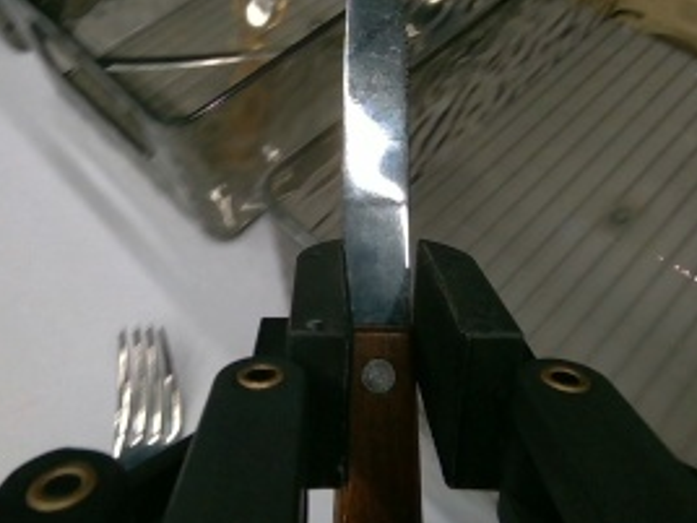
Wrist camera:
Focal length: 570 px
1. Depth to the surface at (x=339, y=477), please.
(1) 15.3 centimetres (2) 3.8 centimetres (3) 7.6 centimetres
(3)
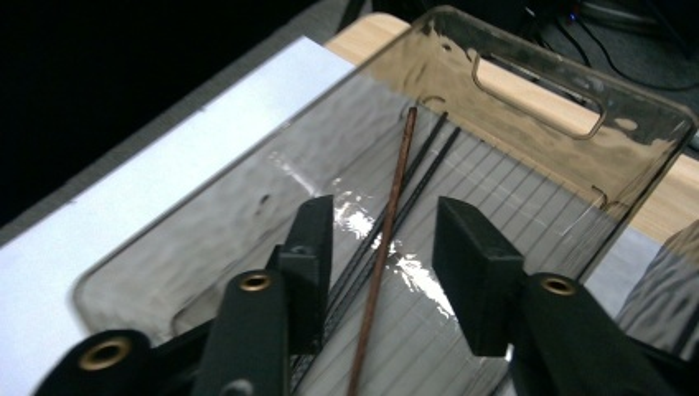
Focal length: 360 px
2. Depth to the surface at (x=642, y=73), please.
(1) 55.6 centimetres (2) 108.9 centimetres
(2)
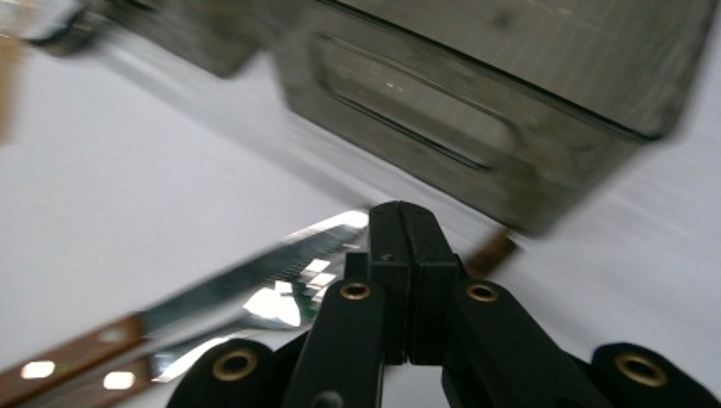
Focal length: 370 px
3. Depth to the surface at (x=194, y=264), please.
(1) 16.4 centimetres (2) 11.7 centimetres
(1)
